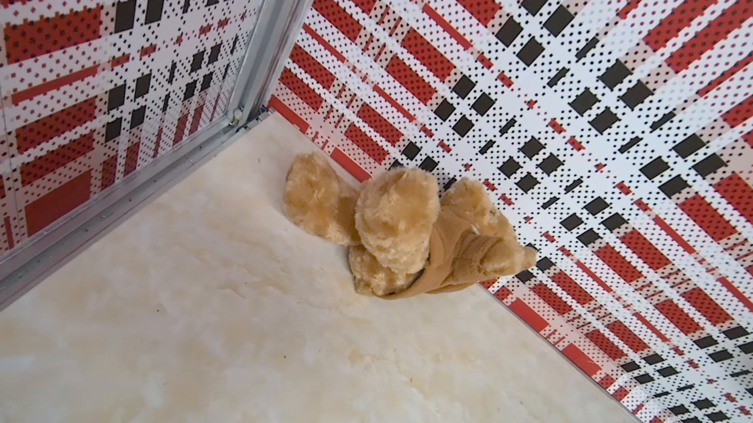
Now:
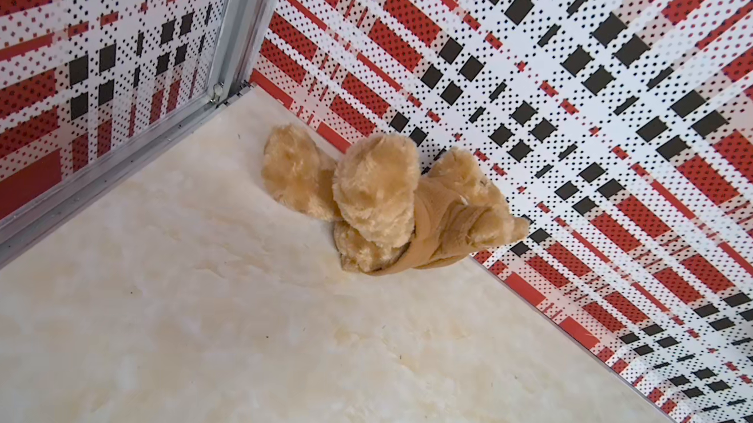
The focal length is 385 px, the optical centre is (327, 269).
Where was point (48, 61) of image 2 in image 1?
[91, 89]
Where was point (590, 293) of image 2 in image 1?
[592, 321]
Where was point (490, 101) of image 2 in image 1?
[500, 135]
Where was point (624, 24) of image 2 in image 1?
[629, 70]
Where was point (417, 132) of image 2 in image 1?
[428, 160]
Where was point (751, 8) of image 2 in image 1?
[748, 62]
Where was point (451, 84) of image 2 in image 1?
[463, 117]
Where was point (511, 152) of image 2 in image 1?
[519, 184]
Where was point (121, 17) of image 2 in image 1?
[158, 49]
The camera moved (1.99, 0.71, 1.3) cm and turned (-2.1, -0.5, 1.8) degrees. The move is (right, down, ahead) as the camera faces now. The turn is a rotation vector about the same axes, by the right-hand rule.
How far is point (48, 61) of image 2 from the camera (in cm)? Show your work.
In image 1: (91, 89)
Lens distortion: small, but non-square pixels can throw off triangulation
Estimated depth ≈ 28.1 cm
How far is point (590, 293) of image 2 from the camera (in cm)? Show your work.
In image 1: (592, 321)
Lens distortion: small
Corrected for the turn = (592, 321) rotated by (2.1, 0.5, -1.8) degrees = (597, 299)
Parallax in x = 597 − 590 = 7 px, too small to triangulate
Estimated depth ≈ 57.6 cm
